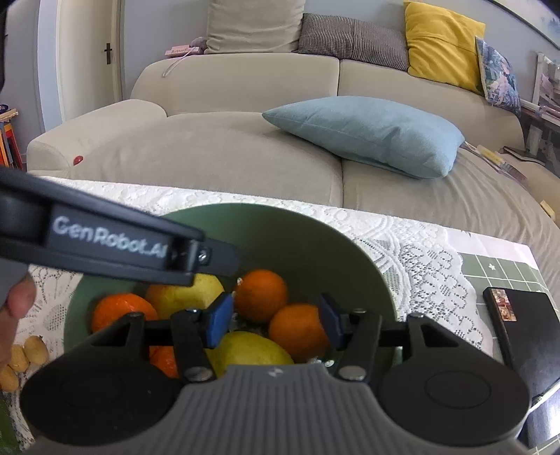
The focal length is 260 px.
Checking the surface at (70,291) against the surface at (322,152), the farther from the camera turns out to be the surface at (322,152).
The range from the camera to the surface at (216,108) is 101.0cm.
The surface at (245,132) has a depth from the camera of 64.3cm.
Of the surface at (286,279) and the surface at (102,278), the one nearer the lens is the surface at (102,278).
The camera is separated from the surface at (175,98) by 102.4cm.
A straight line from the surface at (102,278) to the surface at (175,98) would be 114.2cm long.
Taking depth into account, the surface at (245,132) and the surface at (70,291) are 55.6cm apart.
